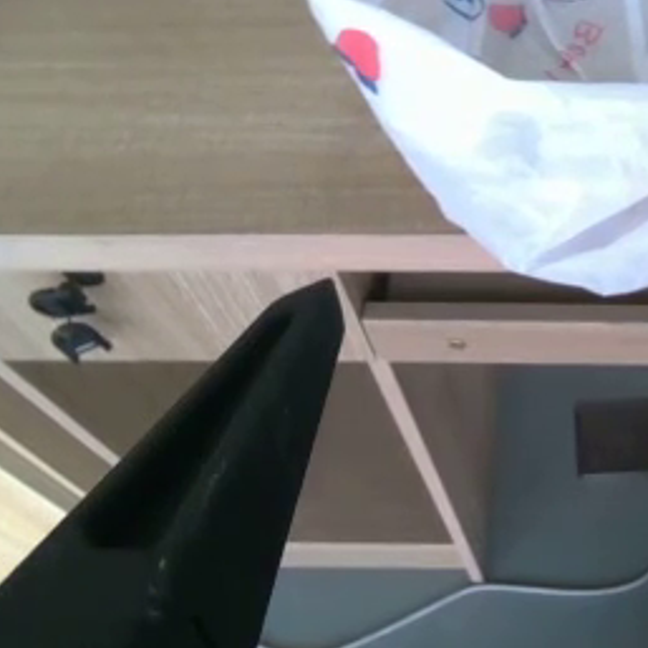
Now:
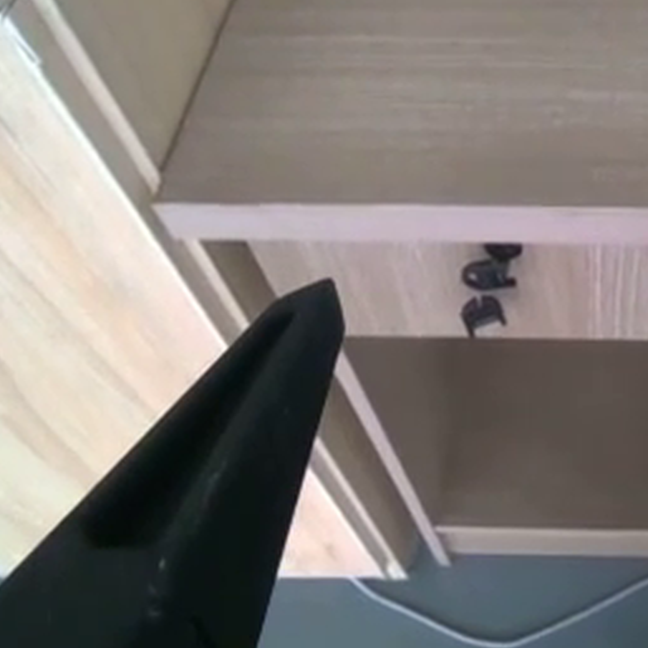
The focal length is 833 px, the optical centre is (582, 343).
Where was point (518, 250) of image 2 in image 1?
[99, 278]
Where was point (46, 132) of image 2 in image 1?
out of view
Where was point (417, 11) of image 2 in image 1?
[25, 35]
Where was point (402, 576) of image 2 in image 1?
hidden
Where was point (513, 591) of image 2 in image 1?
[322, 602]
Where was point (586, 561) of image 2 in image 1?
[399, 571]
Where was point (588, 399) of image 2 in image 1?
hidden
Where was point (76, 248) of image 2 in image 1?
out of view
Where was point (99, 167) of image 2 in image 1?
out of view
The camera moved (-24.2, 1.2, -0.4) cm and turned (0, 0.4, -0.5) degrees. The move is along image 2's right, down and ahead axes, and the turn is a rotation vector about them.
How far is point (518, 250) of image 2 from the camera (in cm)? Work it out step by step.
Same point in image 1: (99, 278)
Lens distortion: small
Without the rotation = (99, 278) rotated by (0, -0.4, 0.5) degrees = (92, 273)
Disparity in x = 92 - 518 = -426 px
Pixels from centre = 92 - 582 = -490 px
Depth = (focal length · move right - pixels from centre · move ahead) / disparity = (833 · (-24.2) - (-490) · (-0.4)) / (-426) = (-20158.6 - 196) / (-426) = -20354.6 / (-426) = 47.8 cm
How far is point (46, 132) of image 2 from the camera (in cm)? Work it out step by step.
Same point in image 1: out of view, so can't triangulate
Estimated depth ≈ 38.1 cm
